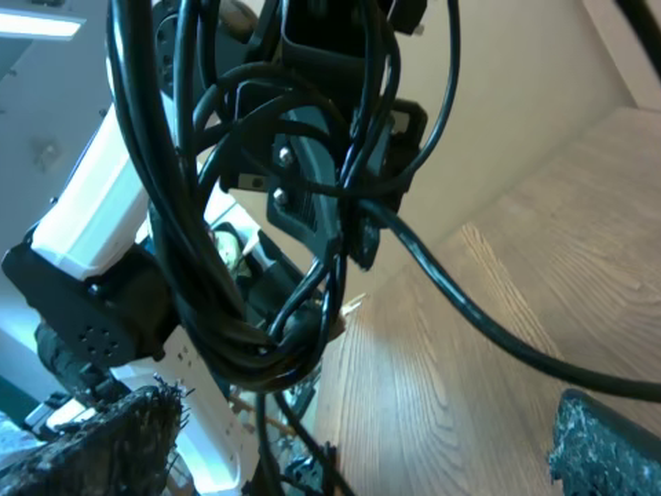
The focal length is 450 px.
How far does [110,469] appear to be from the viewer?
0.072m

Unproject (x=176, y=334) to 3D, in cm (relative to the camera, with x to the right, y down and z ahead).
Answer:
(-14.1, 8.0, 42.8)

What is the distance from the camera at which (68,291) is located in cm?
36.8

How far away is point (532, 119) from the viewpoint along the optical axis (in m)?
0.880

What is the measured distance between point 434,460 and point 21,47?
3977mm

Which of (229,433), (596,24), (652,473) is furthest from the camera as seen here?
(596,24)

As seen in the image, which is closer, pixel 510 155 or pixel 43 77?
pixel 510 155

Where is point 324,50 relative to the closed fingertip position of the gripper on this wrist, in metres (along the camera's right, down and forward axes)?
(-0.011, -0.122, 0.105)

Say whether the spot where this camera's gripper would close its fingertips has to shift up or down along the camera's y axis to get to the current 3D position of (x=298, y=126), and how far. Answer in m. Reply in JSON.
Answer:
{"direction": "up", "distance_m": 0.085}

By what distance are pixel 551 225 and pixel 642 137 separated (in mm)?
223

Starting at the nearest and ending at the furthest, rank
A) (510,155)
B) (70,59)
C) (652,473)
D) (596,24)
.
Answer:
1. (652,473)
2. (596,24)
3. (510,155)
4. (70,59)

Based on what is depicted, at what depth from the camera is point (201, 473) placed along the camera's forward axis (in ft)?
1.564

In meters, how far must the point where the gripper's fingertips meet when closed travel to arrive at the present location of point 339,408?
0.737

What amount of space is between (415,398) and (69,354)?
1.462 feet

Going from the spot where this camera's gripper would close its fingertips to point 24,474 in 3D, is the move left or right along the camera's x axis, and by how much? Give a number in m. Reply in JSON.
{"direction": "left", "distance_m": 0.048}

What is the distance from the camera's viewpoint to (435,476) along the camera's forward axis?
518 mm

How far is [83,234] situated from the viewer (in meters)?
0.354

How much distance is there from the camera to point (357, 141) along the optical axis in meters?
0.184

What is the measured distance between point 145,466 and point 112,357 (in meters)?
0.353

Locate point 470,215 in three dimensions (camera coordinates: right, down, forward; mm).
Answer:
(313, -72, 975)

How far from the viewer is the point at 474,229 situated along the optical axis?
36.42 inches

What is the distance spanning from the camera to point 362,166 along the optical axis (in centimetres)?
17.8

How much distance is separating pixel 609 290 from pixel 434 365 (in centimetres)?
27.2

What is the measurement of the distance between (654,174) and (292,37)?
65.3 cm

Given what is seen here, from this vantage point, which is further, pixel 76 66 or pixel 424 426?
pixel 76 66

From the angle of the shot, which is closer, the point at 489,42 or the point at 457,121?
the point at 489,42

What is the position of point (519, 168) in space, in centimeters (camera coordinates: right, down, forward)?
(40.6, -17.0, 92.5)
